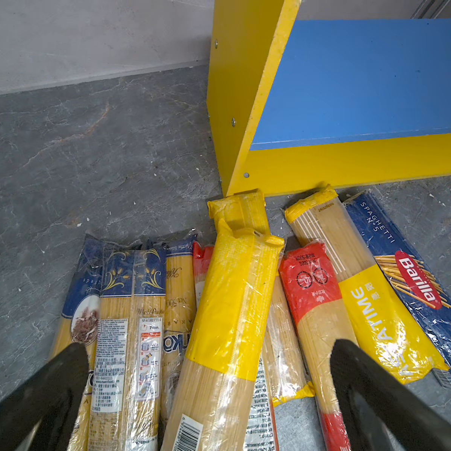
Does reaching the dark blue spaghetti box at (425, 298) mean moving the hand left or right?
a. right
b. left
a
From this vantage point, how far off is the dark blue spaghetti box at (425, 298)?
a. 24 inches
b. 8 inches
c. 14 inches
c
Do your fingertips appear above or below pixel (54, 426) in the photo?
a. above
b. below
a
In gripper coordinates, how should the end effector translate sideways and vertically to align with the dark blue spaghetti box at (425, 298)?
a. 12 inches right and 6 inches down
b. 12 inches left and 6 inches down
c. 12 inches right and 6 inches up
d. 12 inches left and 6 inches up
a
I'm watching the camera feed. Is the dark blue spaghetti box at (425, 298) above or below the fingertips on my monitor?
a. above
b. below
a
